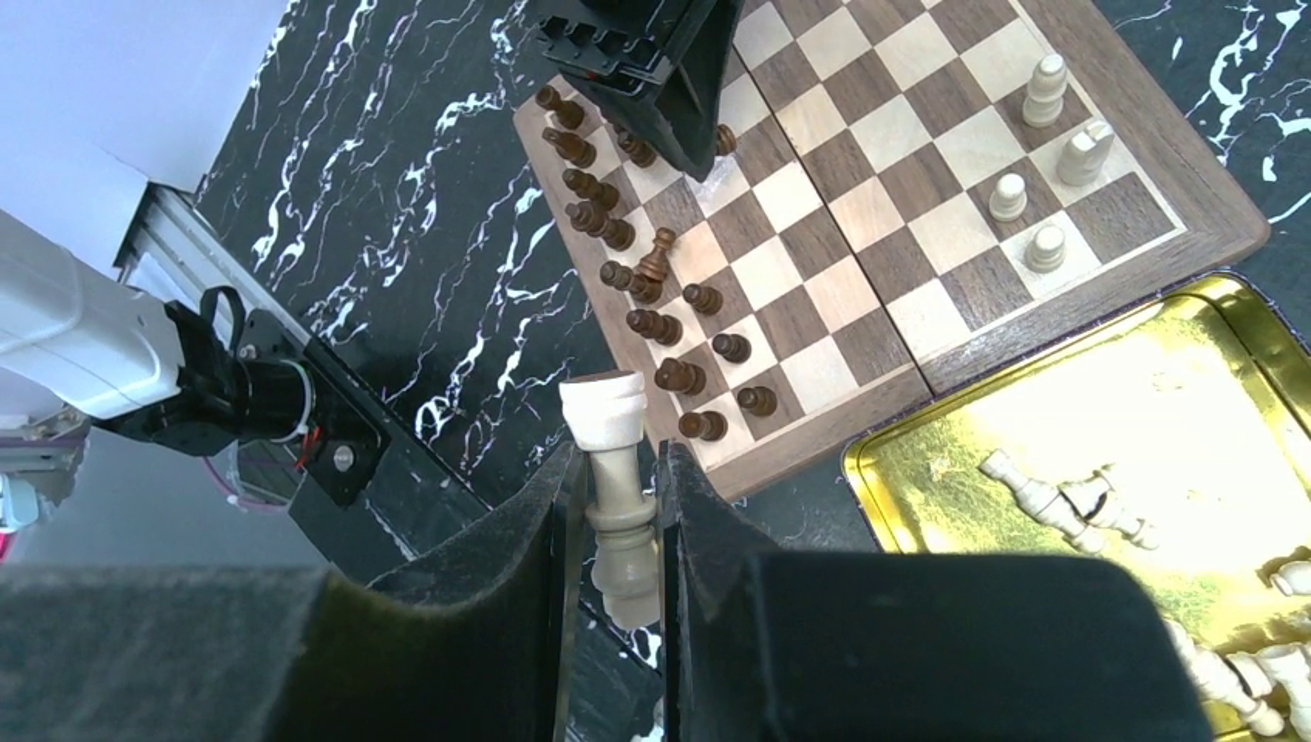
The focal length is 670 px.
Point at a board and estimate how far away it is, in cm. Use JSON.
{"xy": [889, 231], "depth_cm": 32.9}
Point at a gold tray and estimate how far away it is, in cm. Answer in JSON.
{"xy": [959, 449], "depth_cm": 32.5}
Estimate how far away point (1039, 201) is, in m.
0.30
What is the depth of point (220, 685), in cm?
3.0
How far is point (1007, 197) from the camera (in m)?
0.29
